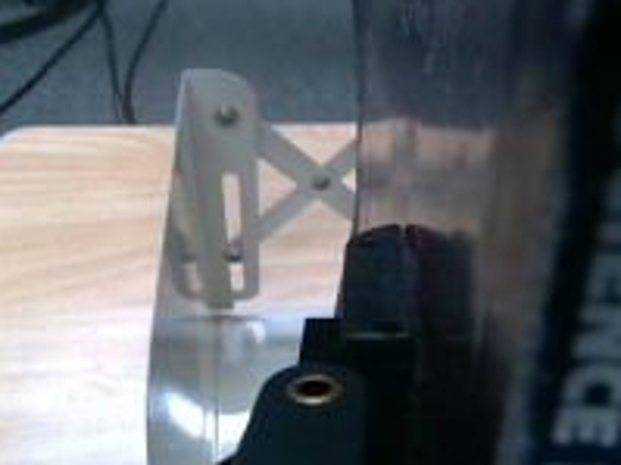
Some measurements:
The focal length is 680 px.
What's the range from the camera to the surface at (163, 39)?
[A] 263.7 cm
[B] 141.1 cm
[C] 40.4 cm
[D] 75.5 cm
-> [B]
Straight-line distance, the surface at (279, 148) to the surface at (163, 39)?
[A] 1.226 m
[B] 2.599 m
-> [A]
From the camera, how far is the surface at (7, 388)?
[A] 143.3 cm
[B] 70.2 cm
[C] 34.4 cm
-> [C]
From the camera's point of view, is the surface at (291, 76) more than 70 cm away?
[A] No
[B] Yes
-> [B]
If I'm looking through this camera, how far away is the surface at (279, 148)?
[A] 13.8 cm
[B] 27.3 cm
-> [B]
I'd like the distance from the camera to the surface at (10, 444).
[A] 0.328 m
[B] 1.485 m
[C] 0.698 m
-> [A]
